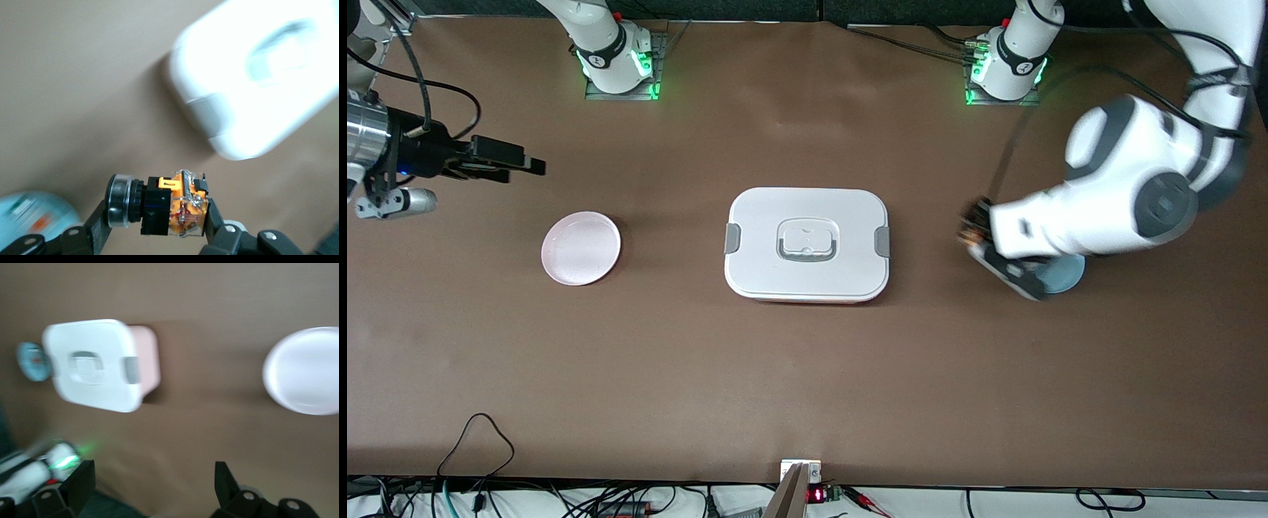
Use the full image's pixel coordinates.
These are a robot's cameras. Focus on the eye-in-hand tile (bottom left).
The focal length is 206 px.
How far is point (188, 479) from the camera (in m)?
0.73
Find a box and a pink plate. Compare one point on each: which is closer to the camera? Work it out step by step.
Box: pixel (94, 363), depth: about 54.3 cm
Pink plate: pixel (304, 372), depth: about 44.2 cm
Comparison: 44.2 < 54.3
Closer to the camera: pink plate
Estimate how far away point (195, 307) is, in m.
0.52
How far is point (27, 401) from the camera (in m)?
1.17
